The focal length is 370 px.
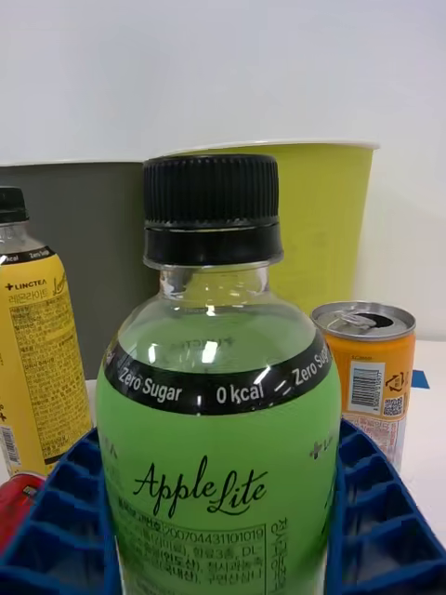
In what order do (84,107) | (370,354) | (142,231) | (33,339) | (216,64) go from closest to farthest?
1. (370,354)
2. (33,339)
3. (142,231)
4. (216,64)
5. (84,107)

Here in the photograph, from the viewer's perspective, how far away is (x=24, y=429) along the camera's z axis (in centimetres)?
23.8

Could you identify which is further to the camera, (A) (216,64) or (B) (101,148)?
(B) (101,148)

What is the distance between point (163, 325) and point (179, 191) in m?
0.031

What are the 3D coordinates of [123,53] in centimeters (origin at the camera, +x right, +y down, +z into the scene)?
(-12.1, -30.0, 44.2)

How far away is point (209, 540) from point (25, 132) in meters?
0.582

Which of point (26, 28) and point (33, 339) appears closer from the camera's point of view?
point (33, 339)

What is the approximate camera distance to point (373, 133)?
1.336 feet

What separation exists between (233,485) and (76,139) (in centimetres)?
52.8

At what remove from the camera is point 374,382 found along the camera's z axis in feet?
0.562

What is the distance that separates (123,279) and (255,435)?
12.93 inches

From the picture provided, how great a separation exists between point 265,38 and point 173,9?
0.113m

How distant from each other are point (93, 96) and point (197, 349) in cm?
50.1

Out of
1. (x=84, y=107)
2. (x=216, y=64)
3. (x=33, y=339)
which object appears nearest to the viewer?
(x=33, y=339)

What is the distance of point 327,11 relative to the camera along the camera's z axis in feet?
1.261

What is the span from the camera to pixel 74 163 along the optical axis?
32.3cm

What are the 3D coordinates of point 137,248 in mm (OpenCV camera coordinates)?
(-89, -52, 382)

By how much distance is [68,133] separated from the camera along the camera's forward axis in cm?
49.3

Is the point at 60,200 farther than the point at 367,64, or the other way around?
the point at 367,64

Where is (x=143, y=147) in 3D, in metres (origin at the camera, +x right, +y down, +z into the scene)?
(-0.102, -0.197, 0.473)

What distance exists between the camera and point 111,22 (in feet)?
1.428

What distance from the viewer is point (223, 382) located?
0.252 ft

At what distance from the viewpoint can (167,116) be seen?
17.89 inches
